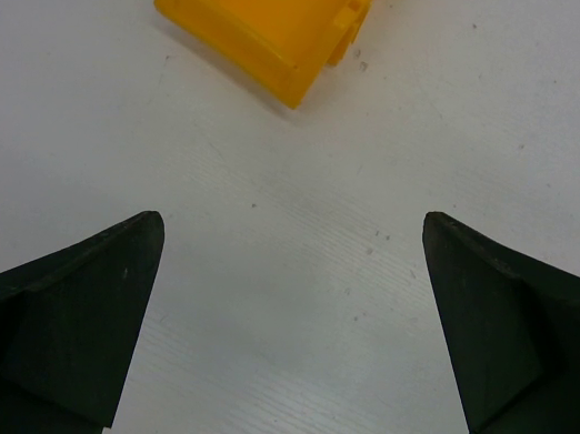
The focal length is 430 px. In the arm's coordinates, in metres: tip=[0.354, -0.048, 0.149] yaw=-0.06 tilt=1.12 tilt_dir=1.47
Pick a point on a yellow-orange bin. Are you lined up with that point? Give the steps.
Yellow-orange bin: at (228, 26)
Where the gripper would land if lowered vertically: (278, 266)
Gap right in the image ≈ -0.037 m
Gap up in the image ≈ 0.146 m
Image right, in the arm's axes = (cos(yaw), sin(yaw)) = (cos(-0.06), sin(-0.06)) = (0.998, -0.060)
Image up, in the arm's axes = (-sin(yaw), cos(yaw)) = (0.060, 0.998)
Move = gap right × image right + gap up × image up = -0.037 × (0.998, -0.060) + 0.146 × (0.060, 0.998) = (-0.028, 0.148) m
Target = tip + move = (0.354, -0.048) + (-0.028, 0.148) = (0.326, 0.100) m
Distance to move = √((-0.028)² + 0.148²) = 0.151 m
Lined up (within 0.02 m)? 0.151 ≥ 0.02, so no
